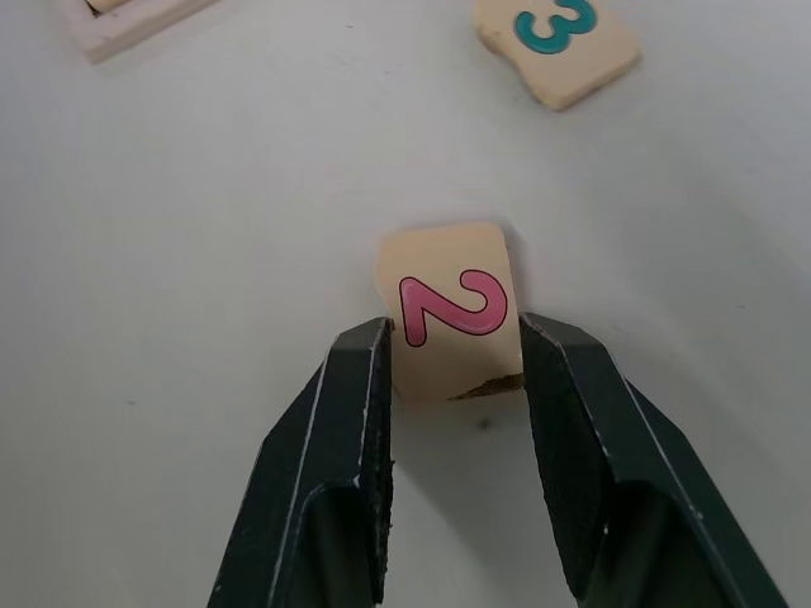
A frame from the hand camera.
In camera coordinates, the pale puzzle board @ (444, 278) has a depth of 103 millimeters.
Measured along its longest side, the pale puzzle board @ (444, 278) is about 36 millimeters.
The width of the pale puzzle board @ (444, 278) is 25 millimeters.
